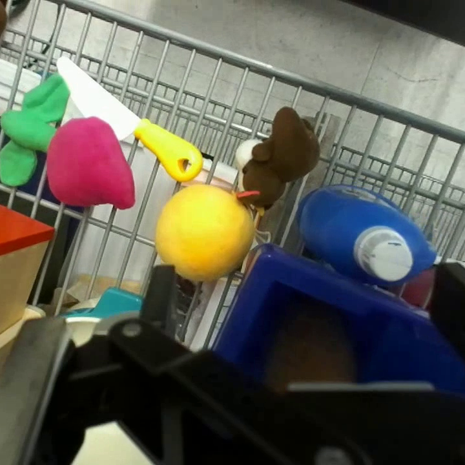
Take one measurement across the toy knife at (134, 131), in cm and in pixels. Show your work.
Physical size ≈ 11.5 cm
Endpoints: (67, 85), (196, 175)
Size in the image = sqrt((196 - 67)^2 + (175 - 85)^2) = 157 px
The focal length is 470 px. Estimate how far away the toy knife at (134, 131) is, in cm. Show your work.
Distance = focal length * physical size / size in the image = 470 * 11.5 / 157 = 34.4 cm
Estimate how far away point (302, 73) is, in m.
1.03
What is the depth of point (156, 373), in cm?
9.5
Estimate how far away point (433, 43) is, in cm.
99.7
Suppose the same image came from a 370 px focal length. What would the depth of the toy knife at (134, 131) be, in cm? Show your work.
Distance = focal length * physical size / size in the image = 370 * 11.5 / 157 = 27.1 cm
